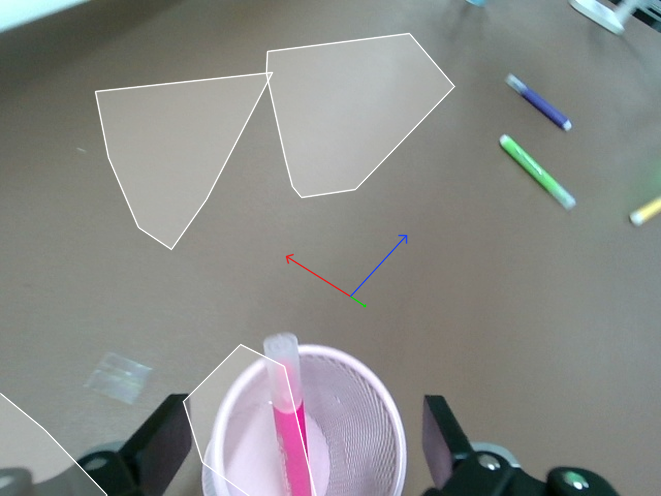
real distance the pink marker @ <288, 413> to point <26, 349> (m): 0.169
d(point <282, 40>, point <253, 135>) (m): 0.198
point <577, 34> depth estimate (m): 1.007
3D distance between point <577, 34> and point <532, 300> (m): 0.942
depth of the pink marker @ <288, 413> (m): 0.197
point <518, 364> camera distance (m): 0.360
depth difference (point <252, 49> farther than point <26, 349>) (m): 0.251
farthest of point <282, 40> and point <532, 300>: point <282, 40>
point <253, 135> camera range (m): 0.406
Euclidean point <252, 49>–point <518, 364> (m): 0.460
